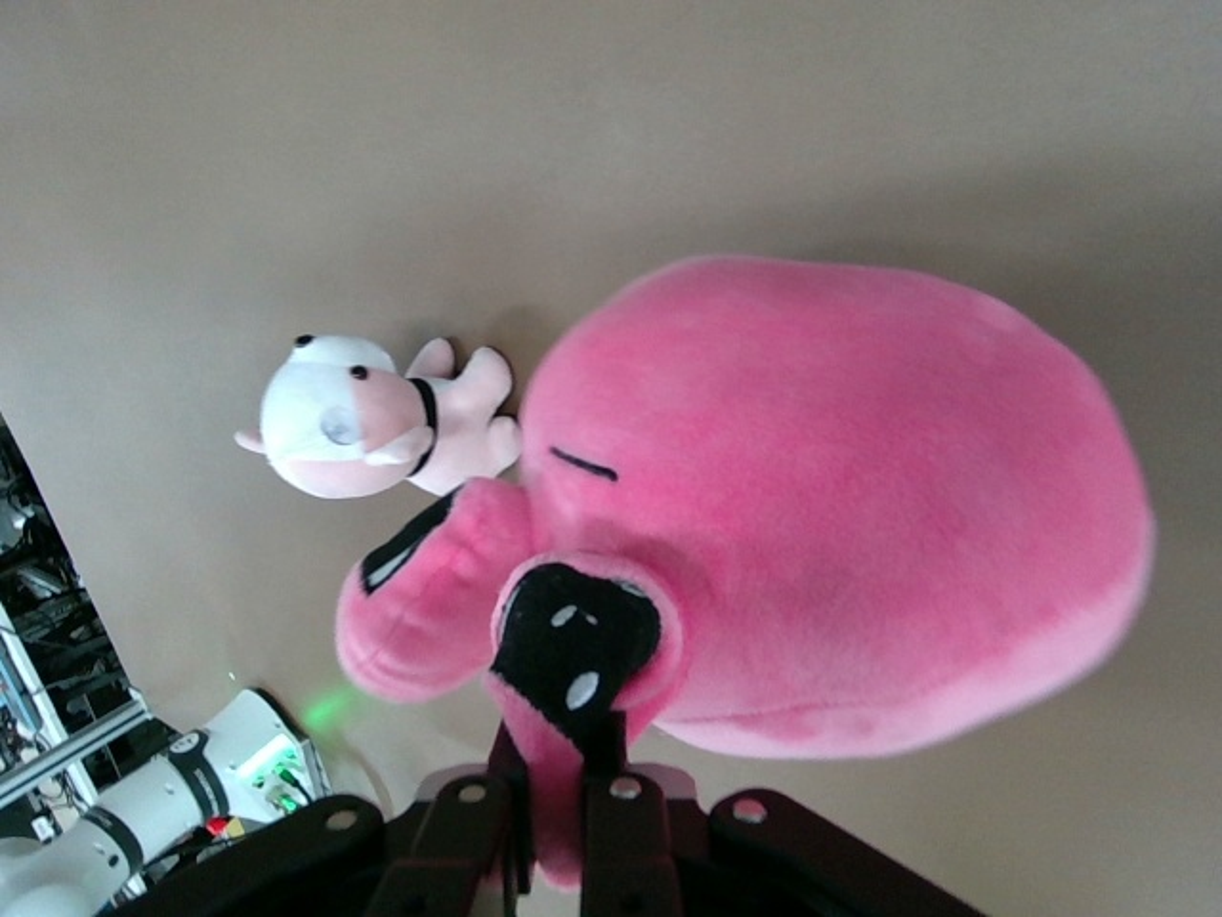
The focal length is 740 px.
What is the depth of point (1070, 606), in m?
0.20
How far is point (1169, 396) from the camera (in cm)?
33.4
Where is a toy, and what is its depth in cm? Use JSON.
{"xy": [350, 428], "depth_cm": 46.3}
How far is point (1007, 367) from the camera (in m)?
0.22
